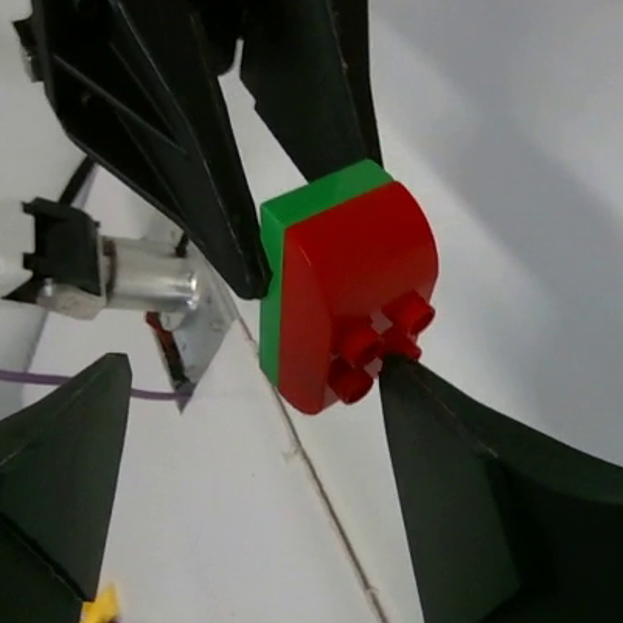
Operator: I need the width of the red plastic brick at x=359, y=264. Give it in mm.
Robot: 33 mm
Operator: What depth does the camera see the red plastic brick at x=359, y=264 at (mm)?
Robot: 128 mm
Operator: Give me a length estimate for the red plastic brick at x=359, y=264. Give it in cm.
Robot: 4.8 cm
